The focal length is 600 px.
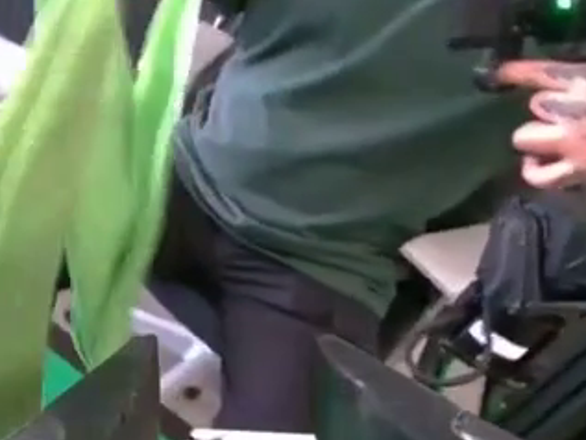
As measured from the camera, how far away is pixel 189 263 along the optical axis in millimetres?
889

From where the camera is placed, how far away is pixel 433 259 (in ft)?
2.699

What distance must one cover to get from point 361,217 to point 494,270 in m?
0.304

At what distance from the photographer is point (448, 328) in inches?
20.67

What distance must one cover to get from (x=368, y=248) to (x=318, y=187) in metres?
0.111

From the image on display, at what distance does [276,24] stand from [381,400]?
0.729 m

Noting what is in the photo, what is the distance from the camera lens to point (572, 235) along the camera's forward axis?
1.534 ft

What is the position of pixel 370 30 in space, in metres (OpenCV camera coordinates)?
(0.082, -0.210, 0.711)

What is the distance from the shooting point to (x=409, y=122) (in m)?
0.724

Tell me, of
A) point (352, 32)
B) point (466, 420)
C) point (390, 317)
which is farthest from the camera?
point (390, 317)

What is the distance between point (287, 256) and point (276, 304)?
67 mm

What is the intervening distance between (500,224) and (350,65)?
0.965 ft

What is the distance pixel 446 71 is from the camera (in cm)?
70.1

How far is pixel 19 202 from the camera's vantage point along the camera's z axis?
0.093 meters

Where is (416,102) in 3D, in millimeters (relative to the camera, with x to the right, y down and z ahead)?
(133, -130, 718)

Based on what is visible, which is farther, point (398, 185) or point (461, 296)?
point (398, 185)

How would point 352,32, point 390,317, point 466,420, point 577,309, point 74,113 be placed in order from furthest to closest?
point 390,317 → point 352,32 → point 577,309 → point 74,113 → point 466,420

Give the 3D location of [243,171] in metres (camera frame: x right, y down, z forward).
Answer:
(-0.070, -0.065, 0.809)

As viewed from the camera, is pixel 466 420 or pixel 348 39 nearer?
pixel 466 420

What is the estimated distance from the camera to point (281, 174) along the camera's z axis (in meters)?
0.787

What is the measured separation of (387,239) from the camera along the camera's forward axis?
0.814 meters

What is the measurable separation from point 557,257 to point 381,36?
340mm

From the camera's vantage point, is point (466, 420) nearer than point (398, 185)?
Yes
